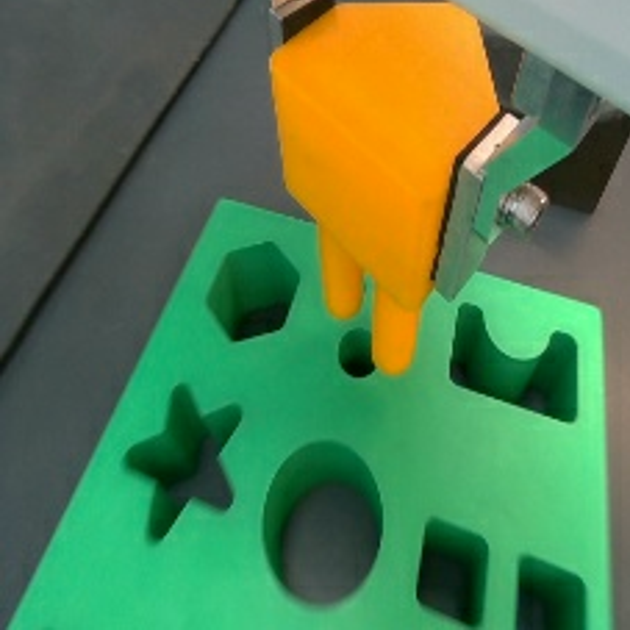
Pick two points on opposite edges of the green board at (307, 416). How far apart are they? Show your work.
Actual span ≈ 23.5 cm
Opposite edges: (115, 416), (603, 416)
Span in pixels = 603 − 115 = 488 px
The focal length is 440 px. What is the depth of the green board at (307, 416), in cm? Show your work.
Depth = focal length × actual span ÷ span in pixels = 440 × 23.5 ÷ 488 = 21.2 cm
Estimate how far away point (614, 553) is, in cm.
22.1
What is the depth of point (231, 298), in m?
0.271
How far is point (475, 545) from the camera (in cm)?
19.0
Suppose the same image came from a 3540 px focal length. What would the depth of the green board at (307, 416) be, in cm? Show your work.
Depth = focal length × actual span ÷ span in pixels = 3540 × 23.5 ÷ 488 = 170.5 cm
